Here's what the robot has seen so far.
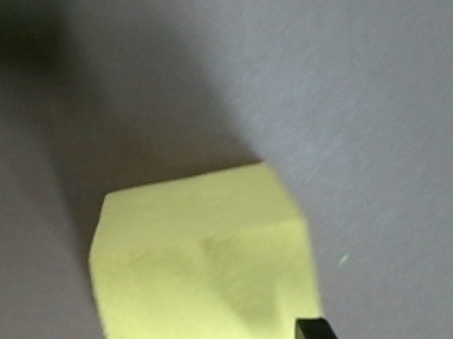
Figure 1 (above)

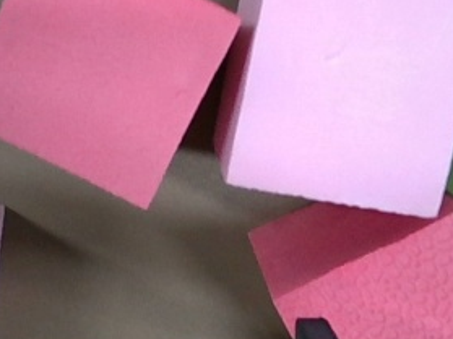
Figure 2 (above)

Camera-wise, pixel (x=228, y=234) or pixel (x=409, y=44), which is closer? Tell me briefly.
pixel (x=409, y=44)

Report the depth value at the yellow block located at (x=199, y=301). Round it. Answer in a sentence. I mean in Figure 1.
The depth is 16 cm.

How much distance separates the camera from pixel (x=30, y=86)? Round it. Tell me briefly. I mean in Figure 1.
21 cm or so.

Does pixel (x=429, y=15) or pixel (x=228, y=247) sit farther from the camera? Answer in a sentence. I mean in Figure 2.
Pixel (x=228, y=247) lies farther out.

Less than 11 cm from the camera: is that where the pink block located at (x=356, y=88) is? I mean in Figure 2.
Nope

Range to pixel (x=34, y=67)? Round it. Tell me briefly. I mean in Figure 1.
Estimated at 21 cm.

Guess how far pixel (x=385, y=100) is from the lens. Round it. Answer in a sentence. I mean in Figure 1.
That's 22 cm.

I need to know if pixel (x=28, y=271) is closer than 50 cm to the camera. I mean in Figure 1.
Yep

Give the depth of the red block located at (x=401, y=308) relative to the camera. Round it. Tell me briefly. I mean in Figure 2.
About 19 cm.

